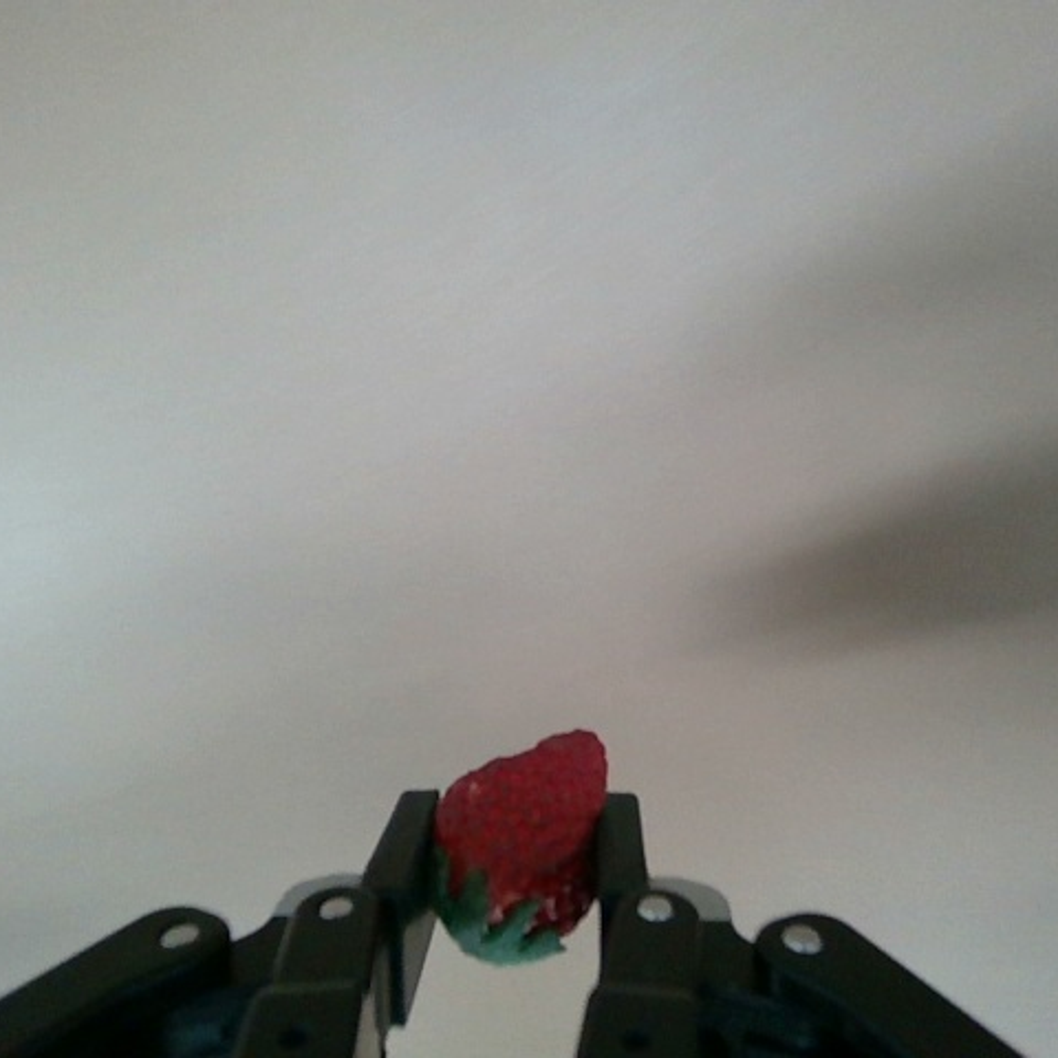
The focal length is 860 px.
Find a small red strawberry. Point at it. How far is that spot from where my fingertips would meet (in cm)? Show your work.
Where the fingertips would meet: pixel (522, 842), depth ≈ 16.4 cm
Small red strawberry: pixel (519, 832), depth ≈ 13.2 cm
Forward = object depth - fingertip depth = 13.2 - 16.4 = -3.2 cm
Right of the fingertips ≈ 0.2 cm
Down from the fingertips ≈ -1.3 cm
Distance = √(forward² + right² + down²) = √((-3.2)² + 0.2² + (-1.3)²) = 3.5 cm
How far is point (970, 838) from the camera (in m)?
0.266
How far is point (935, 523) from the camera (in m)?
0.236
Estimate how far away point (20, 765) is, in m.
0.395
